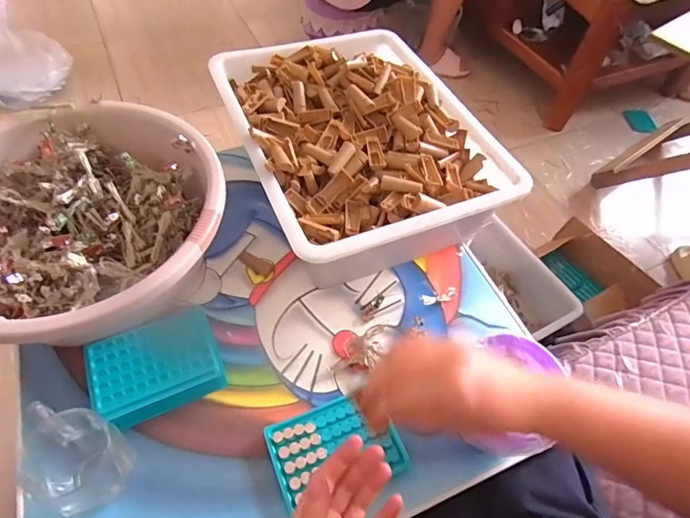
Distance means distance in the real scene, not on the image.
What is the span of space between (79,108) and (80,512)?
0.461 meters

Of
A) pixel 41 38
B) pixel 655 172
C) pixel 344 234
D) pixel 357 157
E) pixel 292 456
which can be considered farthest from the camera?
pixel 41 38

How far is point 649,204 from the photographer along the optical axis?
5.853 feet

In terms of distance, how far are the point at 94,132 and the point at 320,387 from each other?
44.1 centimetres

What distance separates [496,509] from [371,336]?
0.227 metres

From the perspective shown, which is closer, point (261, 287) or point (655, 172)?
point (261, 287)

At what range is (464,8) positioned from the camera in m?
1.819

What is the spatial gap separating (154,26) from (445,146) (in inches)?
71.42

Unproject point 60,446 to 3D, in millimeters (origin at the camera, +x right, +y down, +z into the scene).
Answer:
(-275, 181, 427)

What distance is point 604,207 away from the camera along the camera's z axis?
1.915 metres

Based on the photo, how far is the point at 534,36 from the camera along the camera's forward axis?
175.4 centimetres

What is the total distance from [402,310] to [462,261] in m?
0.129

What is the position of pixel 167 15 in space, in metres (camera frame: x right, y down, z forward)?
(-0.787, -1.081, 1.958)

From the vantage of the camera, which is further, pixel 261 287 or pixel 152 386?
pixel 261 287

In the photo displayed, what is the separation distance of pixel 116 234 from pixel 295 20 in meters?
1.715

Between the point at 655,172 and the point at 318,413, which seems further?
the point at 655,172

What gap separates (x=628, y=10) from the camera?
1344 mm

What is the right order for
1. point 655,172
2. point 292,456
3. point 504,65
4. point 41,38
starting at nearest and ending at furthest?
point 292,456 → point 655,172 → point 41,38 → point 504,65

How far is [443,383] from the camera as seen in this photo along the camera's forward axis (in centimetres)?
29.7

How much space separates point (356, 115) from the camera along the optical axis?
0.622 meters

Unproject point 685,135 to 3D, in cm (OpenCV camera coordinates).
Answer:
(122.7, -44.5, 159.2)

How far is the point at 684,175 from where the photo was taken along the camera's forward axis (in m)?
1.629

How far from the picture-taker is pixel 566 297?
952mm
